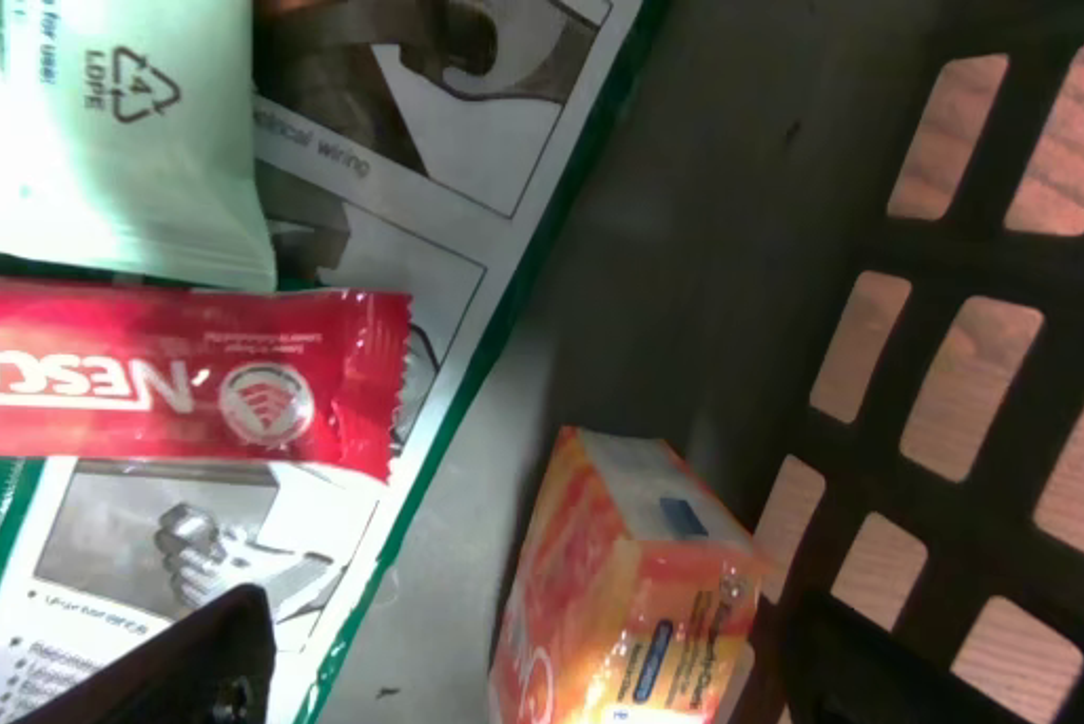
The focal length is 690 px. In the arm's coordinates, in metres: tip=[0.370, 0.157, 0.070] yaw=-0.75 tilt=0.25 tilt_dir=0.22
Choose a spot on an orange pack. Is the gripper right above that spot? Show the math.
Orange pack: at (635, 589)
Spot straight below the gripper: (480, 474)
Gap right in the image ≈ 0.020 m
Gap up in the image ≈ 0.001 m
Image right, in the arm's axes = (cos(yaw), sin(yaw)) = (cos(-0.75), sin(-0.75)) = (0.732, -0.682)
Image up, in the arm's axes = (-sin(yaw), cos(yaw)) = (0.682, 0.732)
Move = gap right · image right + gap up · image up = 0.020 · (0.732, -0.682) + 0.001 · (0.682, 0.732) = (0.015, -0.013) m
Goal = tip + move = (0.370, 0.157) + (0.015, -0.013) = (0.385, 0.144) m
Length of the move = √(0.015² + (-0.013)²) = 0.01985 m
Lined up (within 0.02 m)? 0.01985 < 0.02, so yes
